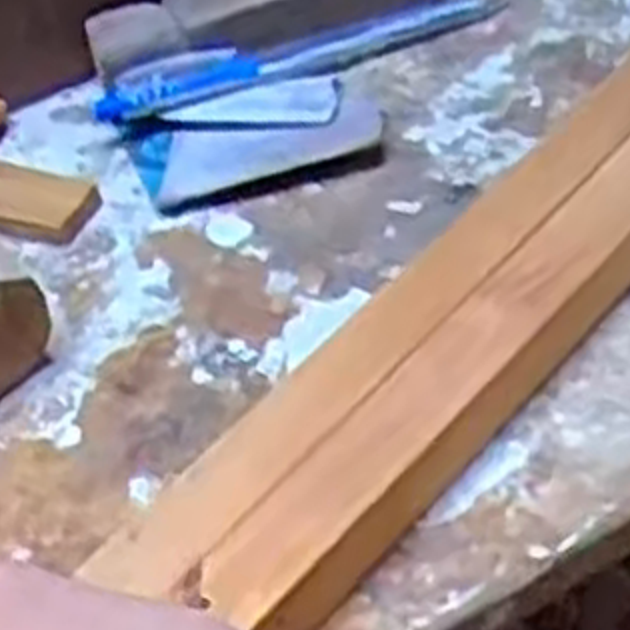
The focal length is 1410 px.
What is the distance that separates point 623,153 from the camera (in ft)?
1.183

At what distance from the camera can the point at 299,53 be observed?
0.434 m

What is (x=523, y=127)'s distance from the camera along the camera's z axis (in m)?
0.410

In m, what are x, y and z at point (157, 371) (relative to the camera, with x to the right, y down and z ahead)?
(-0.040, 0.014, 0.359)

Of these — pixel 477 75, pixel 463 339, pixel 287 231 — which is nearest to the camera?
pixel 463 339

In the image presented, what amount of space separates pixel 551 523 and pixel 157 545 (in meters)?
0.086

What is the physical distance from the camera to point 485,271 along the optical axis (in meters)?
0.335

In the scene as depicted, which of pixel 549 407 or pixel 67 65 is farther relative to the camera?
pixel 67 65

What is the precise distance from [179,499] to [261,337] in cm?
7.3

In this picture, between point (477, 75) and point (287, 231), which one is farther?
point (477, 75)

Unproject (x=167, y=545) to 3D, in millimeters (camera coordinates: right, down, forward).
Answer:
(-30, 47, 292)

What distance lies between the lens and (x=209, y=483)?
0.303 metres

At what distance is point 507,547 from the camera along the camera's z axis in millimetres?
309

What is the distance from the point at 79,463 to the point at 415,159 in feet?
0.434

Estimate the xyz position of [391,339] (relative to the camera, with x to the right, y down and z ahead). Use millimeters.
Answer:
(17, 5, 326)

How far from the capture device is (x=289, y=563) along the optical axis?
287 mm

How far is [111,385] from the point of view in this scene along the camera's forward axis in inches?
14.04

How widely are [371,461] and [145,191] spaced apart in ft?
0.457

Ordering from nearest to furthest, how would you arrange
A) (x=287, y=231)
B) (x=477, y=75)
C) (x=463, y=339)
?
(x=463, y=339)
(x=287, y=231)
(x=477, y=75)

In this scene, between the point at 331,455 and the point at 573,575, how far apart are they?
0.194 feet

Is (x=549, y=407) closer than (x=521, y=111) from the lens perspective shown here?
Yes

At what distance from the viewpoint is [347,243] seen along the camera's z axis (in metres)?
0.384

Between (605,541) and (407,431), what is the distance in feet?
0.161
